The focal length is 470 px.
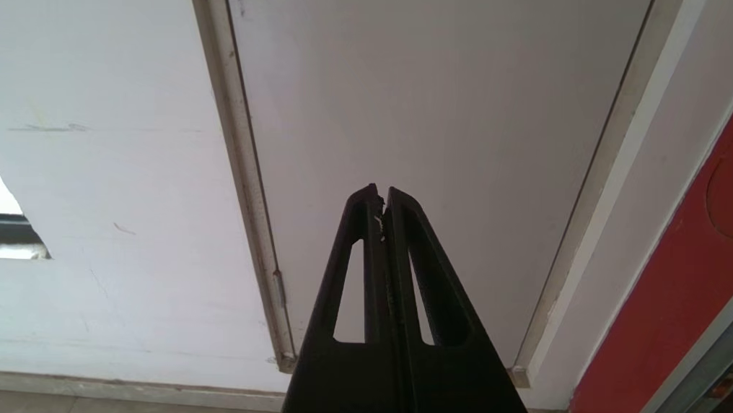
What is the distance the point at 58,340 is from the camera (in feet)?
3.400

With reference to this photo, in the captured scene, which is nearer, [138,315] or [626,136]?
[626,136]

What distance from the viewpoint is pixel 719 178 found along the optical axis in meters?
0.619

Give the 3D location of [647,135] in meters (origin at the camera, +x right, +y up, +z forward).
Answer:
(0.363, 0.092, 0.635)

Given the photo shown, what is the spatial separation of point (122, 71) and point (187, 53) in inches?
3.86

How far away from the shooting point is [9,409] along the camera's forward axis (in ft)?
3.759

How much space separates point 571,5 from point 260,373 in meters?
0.938

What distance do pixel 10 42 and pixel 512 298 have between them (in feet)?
2.917

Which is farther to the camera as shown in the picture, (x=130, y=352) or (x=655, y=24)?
(x=130, y=352)

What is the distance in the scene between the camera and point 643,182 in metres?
0.680

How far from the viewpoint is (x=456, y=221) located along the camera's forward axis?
0.788 meters

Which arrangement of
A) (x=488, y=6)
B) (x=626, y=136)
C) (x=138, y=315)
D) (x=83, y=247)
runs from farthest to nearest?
(x=138, y=315) → (x=83, y=247) → (x=626, y=136) → (x=488, y=6)

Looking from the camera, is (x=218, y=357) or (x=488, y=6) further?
(x=218, y=357)

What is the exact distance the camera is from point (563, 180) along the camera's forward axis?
728 mm

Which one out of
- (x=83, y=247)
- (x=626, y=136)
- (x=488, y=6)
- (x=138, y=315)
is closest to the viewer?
(x=488, y=6)

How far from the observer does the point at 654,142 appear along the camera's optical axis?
0.640 meters

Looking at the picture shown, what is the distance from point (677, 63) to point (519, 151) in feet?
0.678

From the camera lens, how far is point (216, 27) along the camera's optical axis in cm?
60.5

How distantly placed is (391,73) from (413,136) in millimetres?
102

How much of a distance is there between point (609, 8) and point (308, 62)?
368 mm

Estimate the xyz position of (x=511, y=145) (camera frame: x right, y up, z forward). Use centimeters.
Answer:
(20.7, 8.7, 69.4)

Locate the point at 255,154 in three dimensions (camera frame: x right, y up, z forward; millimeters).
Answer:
(-175, 81, 726)

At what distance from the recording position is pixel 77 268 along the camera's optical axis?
865mm
